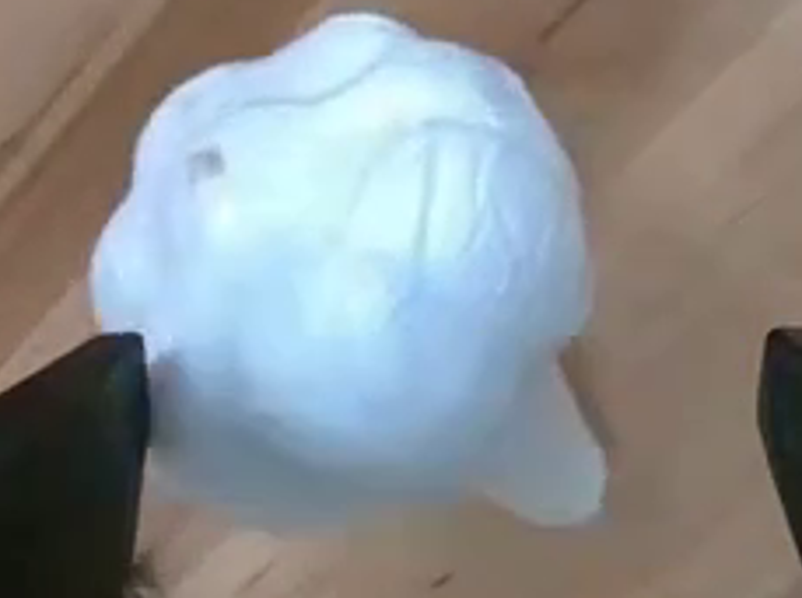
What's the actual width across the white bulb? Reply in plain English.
The estimated width of the white bulb is 5.3 cm.
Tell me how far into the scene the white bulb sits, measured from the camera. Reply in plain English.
The camera sees the white bulb at a depth of 10.7 cm.
